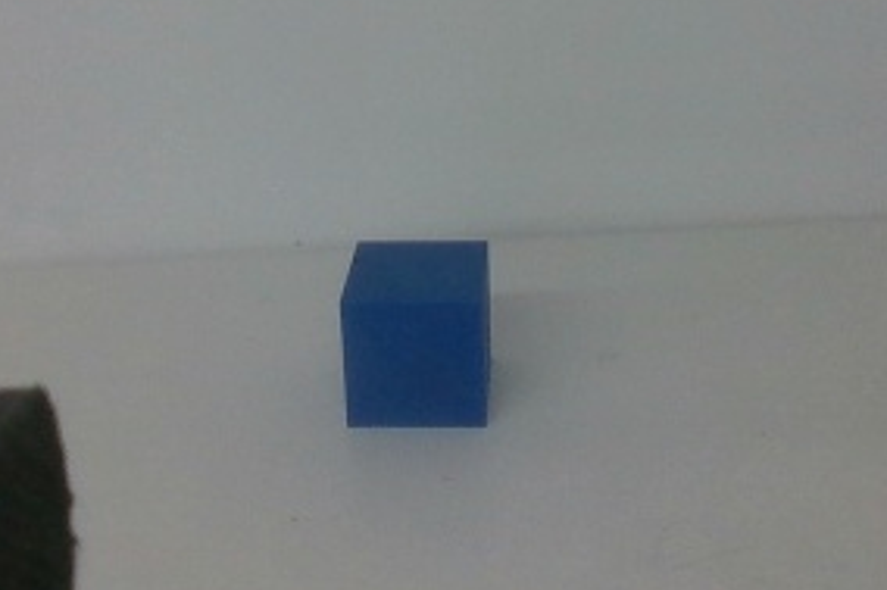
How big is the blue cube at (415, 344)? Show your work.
True span: about 7.0 cm
Opposite edges: (415, 241), (415, 429)
Apparent span = 429 - 241 = 188 px
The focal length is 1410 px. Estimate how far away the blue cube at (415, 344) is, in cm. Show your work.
Distance from the camera = focal length * true span / apparent span = 1410 * 7.0 / 188 = 52.5 cm
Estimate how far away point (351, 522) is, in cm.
46.7
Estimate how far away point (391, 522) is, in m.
0.466
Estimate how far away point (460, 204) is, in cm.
66.7
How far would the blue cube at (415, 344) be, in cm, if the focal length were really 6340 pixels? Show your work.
Distance from the camera = focal length * true span / apparent span = 6340 * 7.0 / 188 = 236.1 cm
